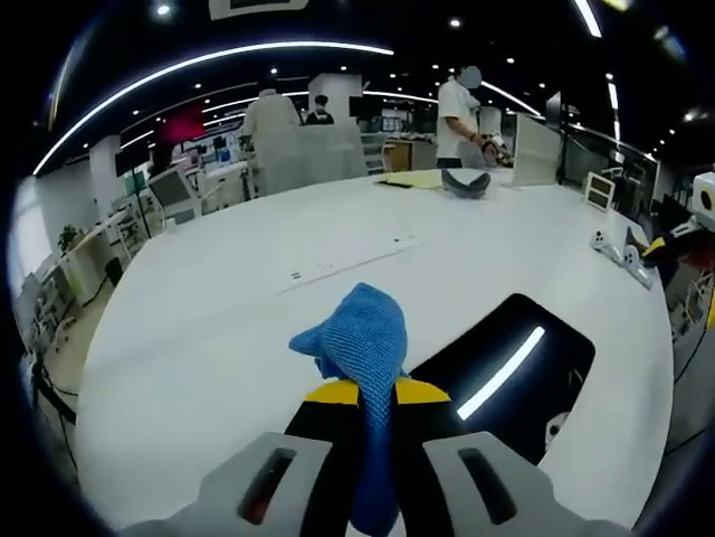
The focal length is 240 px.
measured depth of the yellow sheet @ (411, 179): 894 millimeters
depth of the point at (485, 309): 285 millimeters
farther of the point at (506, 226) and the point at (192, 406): the point at (506, 226)
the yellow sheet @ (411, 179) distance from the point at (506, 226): 493 millimeters
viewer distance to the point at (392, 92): 5150 millimeters
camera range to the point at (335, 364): 114 millimeters
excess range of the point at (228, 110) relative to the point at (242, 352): 4025 millimeters
